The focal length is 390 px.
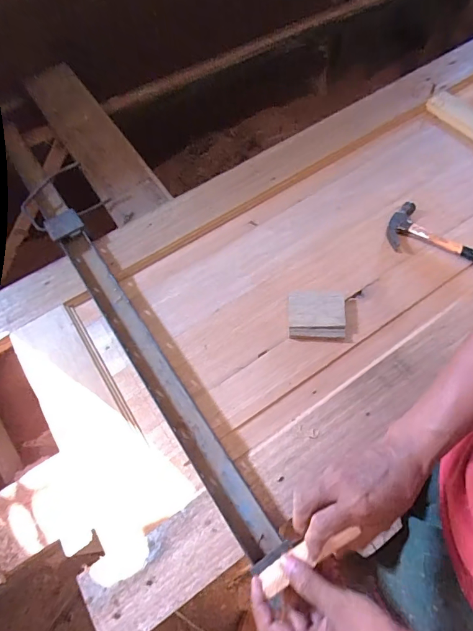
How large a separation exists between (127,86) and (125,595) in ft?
4.55

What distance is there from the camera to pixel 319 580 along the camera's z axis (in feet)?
1.13

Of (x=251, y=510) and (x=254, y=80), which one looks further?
(x=254, y=80)

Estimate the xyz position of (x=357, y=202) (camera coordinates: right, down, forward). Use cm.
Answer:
(25.3, -23.6, 81.5)

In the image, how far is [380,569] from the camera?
0.60 m

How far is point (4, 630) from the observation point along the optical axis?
109.9 cm

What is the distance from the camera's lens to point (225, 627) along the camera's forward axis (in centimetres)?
110.9

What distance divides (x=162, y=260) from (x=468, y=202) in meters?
0.64

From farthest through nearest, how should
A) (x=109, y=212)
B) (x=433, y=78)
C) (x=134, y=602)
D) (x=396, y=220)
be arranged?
1. (x=433, y=78)
2. (x=109, y=212)
3. (x=396, y=220)
4. (x=134, y=602)

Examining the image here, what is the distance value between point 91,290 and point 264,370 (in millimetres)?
351

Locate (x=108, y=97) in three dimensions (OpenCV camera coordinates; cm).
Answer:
(-45.2, -76.7, 137.3)

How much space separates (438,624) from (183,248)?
0.69 m

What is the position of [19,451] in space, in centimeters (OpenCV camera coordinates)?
(-51.1, 31.9, 91.7)

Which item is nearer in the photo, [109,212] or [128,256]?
[128,256]

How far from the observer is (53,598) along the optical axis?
1175 mm

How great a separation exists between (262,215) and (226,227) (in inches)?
3.21

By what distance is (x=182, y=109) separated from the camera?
1464mm

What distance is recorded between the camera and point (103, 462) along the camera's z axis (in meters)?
0.65

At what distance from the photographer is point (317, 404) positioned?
2.004 feet

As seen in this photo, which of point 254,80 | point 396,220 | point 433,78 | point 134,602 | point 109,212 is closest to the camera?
point 134,602

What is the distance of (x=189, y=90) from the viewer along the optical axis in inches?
53.25

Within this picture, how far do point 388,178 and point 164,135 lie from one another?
1069 millimetres

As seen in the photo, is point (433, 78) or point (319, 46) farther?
point (319, 46)
